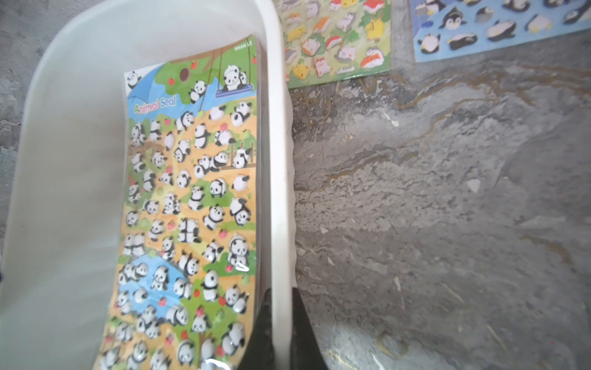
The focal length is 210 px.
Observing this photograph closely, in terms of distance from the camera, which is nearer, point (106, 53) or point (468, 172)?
point (468, 172)

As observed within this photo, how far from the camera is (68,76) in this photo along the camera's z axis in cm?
12.7

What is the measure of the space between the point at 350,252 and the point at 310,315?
0.044 metres

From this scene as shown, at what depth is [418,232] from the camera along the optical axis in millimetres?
109

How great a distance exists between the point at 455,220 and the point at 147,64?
0.204 meters

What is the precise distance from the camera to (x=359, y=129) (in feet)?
0.411

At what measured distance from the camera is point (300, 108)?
0.463 ft

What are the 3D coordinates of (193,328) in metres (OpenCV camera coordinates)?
(-0.047, 0.069, 0.106)

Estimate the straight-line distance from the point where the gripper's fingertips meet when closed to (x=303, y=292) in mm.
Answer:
36

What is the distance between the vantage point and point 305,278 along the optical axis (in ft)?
0.419

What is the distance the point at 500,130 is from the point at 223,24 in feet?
0.495

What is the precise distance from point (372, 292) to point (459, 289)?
0.040 meters

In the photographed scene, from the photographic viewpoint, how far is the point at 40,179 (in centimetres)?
11.9

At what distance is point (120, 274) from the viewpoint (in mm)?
131

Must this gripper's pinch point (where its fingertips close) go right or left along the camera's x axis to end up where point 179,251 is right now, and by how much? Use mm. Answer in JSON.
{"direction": "left", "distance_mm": 60}

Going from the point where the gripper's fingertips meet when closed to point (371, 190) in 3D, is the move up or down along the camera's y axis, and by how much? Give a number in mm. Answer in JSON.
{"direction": "up", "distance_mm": 47}

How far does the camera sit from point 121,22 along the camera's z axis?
0.409 feet

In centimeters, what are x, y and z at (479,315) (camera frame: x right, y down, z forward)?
(9.0, 5.7, 9.6)

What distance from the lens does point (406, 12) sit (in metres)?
0.121

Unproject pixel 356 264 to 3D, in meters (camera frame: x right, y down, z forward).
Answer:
(0.040, 0.043, 0.118)

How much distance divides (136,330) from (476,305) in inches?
7.07

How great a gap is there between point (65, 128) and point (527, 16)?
0.847ft

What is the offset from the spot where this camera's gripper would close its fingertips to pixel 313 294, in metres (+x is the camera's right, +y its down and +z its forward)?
(0.016, 0.012, 0.030)

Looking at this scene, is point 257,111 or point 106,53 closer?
point 257,111

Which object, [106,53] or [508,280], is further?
[106,53]
